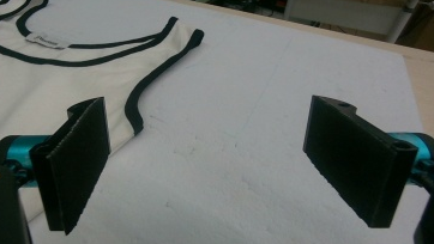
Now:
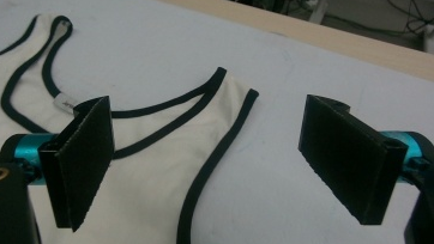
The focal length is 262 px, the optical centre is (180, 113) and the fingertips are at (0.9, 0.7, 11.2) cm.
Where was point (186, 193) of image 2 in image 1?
[137, 84]
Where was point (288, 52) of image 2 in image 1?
[232, 21]
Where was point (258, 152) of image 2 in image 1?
[202, 69]
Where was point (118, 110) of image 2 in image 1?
[83, 43]
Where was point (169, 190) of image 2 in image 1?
[122, 82]
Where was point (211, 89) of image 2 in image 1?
[162, 34]
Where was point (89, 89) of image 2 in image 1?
[59, 34]
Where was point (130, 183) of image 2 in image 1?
[88, 78]
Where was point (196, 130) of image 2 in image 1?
[150, 53]
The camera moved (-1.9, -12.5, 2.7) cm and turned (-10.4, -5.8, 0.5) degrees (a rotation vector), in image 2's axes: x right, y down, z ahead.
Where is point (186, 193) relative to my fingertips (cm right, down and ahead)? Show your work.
Same point in image 1: (137, 84)
Lens distortion: small
With the camera's turn undone = (137, 84) rotated by (10.4, 5.8, -0.5) degrees = (162, 35)
Disparity in y = 35 - 193 = -158 px
Pixels from centre = 35 - 113 = -78 px
Depth = (focal length × move down - pixels from centre × move ahead) / disparity = (262 × (-12.5) - (-78) × 2.7) / (-158) = (-3275 - (-210.6)) / (-158) = -3064.4 / (-158) = 19.4 cm
Right of the camera = (x - centre x) × depth / focal length = (186 - 180) × 19.4 / 262 = 0.4 cm
Down from the camera = (y - centre y) × depth / focal length = (193 - 113) × 19.4 / 262 = 5.9 cm
Offset = (right, down, depth) - fingertips = (0.4, 5.9, 19.4) - (0.9, 0.7, 11.2) = (-0.5, 5.2, 8.2) cm
Would the fingertips close on that exact spot? no
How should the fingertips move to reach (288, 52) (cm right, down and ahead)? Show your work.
Same point in image 1: (232, 21)
Lens distortion: small
With the camera's turn undone = (232, 21) rotated by (10.4, 5.8, -0.5) degrees = (265, -41)
Disparity in y = -41 - 52 = -93 px
Pixels from centre = -41 - 113 = -154 px
Depth = (focal length × move down - pixels from centre × move ahead) / disparity = (262 × (-12.5) - (-154) × 2.7) / (-93) = (-3275 - (-415.8)) / (-93) = -2859.2 / (-93) = 30.7 cm
Right of the camera ≈ 12.8 cm
Down from the camera ≈ -7.3 cm
Offset = (right, down, depth) - fingertips = (12.8, -7.3, 30.7) - (0.9, 0.7, 11.2) = (11.9, -8.0, 19.5) cm
Would the fingertips close on that exact spot? no
